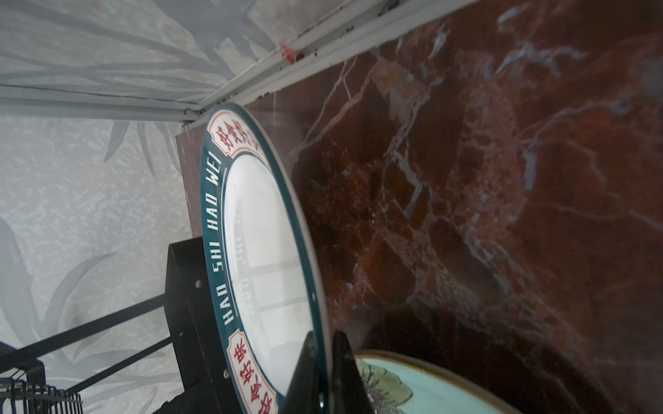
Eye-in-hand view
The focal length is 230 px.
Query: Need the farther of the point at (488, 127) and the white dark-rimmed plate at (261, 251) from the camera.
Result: white dark-rimmed plate at (261, 251)
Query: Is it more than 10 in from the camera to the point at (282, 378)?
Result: No.
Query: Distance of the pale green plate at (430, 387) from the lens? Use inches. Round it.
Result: 4
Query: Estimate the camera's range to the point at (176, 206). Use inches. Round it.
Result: 20
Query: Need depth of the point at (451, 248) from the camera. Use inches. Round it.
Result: 4
